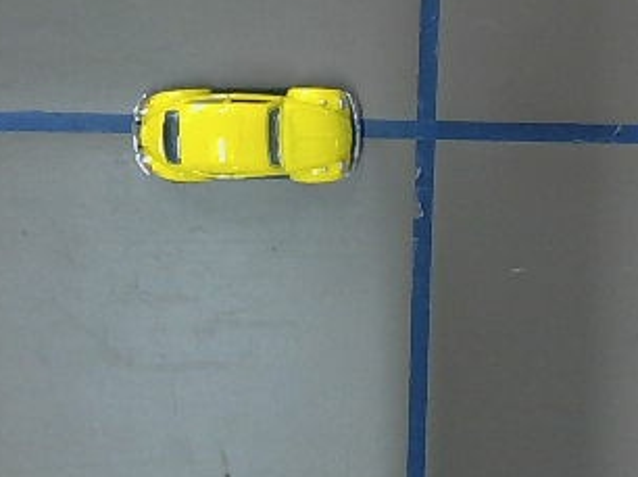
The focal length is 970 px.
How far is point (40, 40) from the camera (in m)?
0.494
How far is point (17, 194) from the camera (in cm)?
50.5
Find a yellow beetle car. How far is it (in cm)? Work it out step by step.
Location: (192, 134)
Edges: (134, 135), (361, 135)
Span in pixels = 361 - 134 = 227 px
True span ~ 11.4 cm
Distance from the camera = focal length * true span / span in pixels = 970 * 11.4 / 227 = 48.7 cm
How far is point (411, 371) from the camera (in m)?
0.526
